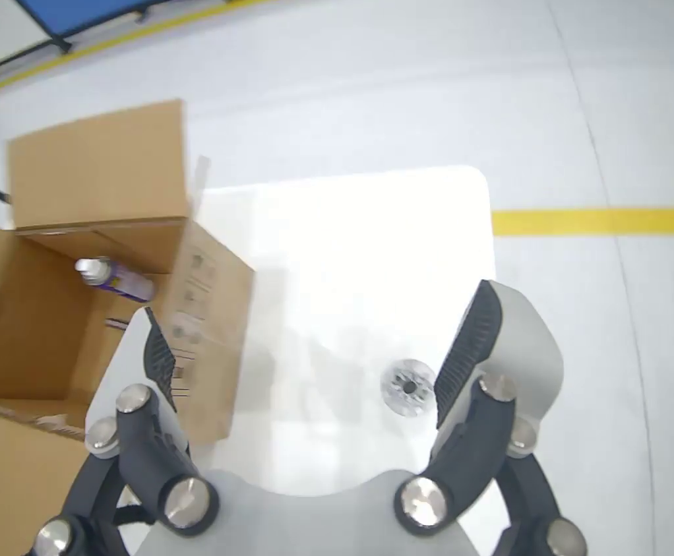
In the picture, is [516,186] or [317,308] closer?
[317,308]

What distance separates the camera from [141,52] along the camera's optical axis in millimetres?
1818

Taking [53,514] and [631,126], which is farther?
[631,126]

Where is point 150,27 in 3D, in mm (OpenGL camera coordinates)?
(-1217, 1626, -1882)

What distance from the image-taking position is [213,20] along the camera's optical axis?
5.808 feet

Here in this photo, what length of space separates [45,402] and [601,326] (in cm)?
124.2

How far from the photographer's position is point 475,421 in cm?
7.3

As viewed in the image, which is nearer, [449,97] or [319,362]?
[319,362]

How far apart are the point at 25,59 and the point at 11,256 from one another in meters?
2.93

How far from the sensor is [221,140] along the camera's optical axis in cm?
143.2

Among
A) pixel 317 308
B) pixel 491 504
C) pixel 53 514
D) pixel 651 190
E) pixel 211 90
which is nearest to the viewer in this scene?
pixel 53 514

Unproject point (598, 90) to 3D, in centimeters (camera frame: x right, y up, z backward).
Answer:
(100.0, 71.2, -115.2)

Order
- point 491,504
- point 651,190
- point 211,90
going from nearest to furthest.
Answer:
point 491,504 → point 651,190 → point 211,90

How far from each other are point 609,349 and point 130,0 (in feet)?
9.47

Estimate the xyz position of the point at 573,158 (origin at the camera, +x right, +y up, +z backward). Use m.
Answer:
(0.824, 0.409, -1.084)

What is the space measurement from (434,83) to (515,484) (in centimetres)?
155.7

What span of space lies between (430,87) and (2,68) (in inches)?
123.59

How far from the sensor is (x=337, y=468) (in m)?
0.37

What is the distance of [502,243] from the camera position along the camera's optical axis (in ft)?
3.37

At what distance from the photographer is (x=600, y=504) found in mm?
735

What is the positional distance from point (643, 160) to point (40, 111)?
3113 mm

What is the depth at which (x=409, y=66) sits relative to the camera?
1.37 metres

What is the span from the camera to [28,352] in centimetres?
41.8
